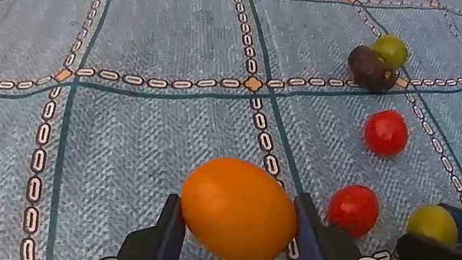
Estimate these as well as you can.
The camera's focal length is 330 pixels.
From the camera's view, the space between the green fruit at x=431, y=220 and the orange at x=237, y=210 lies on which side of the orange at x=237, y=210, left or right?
Right

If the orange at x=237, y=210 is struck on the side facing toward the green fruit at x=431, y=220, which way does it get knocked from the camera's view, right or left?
Left

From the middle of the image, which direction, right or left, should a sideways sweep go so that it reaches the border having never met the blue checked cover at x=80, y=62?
Right

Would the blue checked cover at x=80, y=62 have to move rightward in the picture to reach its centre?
Yes

